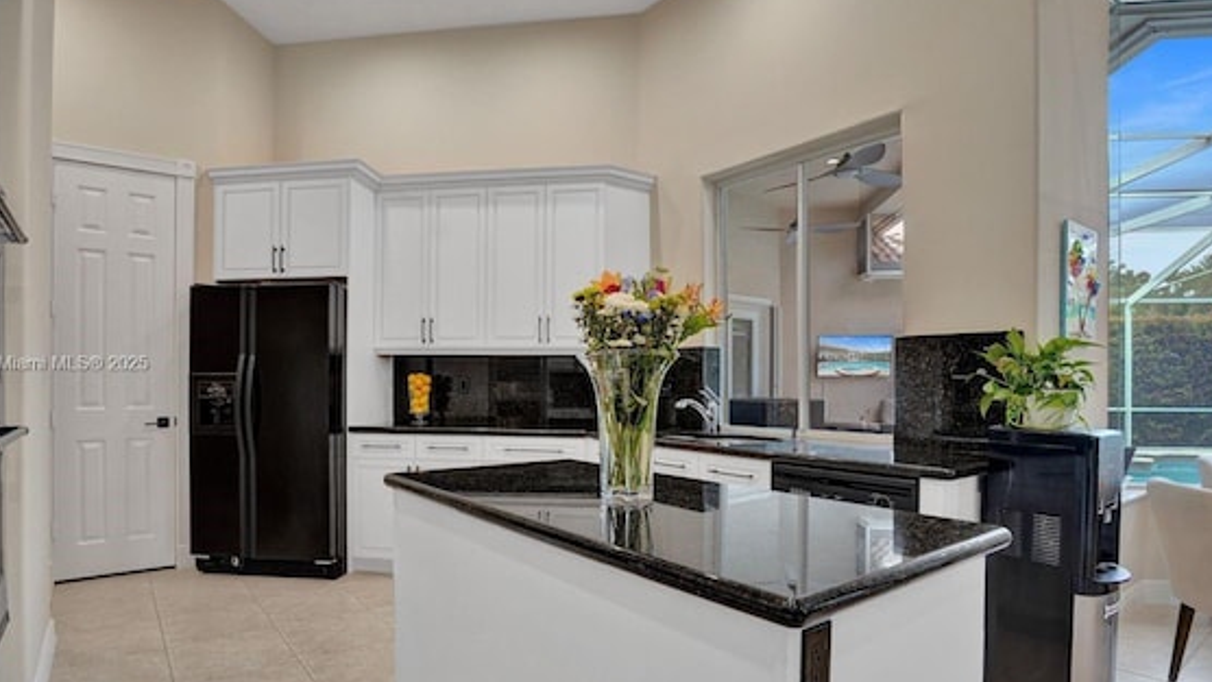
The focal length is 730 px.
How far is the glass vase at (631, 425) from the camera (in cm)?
175.9
